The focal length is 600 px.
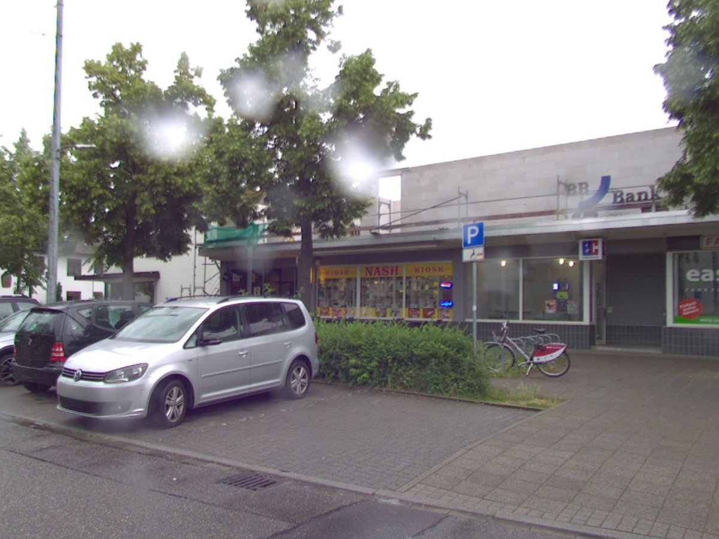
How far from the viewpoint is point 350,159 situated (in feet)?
51.2

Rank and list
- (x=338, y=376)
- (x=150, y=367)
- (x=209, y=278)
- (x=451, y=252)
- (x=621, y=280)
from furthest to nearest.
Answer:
(x=209, y=278) → (x=451, y=252) → (x=621, y=280) → (x=338, y=376) → (x=150, y=367)

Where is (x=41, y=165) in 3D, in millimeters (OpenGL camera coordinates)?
(-12028, 3873, -21468)

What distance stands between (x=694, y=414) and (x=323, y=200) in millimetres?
9992

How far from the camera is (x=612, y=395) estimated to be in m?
10.4

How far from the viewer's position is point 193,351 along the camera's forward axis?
7.60m

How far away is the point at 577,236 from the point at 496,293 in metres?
3.50

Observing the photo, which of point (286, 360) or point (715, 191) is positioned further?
point (715, 191)

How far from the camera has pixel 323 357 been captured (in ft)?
37.0

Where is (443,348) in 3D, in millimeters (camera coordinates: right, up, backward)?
(1377, -1275, -10257)

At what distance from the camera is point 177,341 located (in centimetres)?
747

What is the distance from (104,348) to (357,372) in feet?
15.0

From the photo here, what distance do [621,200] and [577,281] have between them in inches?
238

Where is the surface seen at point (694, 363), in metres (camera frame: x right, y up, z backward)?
(8.22, -2.28, -16.12)

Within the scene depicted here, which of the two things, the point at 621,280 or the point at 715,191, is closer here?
the point at 715,191

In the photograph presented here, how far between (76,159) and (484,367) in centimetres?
1613

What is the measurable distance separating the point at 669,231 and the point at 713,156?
6675 millimetres

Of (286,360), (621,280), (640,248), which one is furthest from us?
(621,280)

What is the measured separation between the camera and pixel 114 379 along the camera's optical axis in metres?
6.93

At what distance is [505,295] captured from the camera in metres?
21.1

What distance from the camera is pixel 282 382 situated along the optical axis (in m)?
9.11

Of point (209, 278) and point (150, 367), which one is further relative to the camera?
point (209, 278)

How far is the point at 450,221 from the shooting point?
20687 mm
